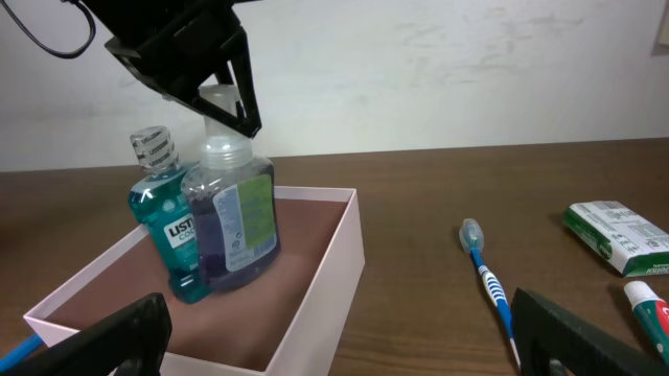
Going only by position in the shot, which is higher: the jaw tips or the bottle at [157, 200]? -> The bottle at [157, 200].
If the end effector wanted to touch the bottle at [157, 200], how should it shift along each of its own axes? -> 151 mm left, 60 mm down, 187 mm forward.
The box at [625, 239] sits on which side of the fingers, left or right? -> Right.
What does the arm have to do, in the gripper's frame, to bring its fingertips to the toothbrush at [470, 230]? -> 146 mm right, 120 mm down, 236 mm forward.
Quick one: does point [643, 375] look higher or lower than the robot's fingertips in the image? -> Lower.
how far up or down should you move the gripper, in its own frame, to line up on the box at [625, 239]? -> 99 mm down.
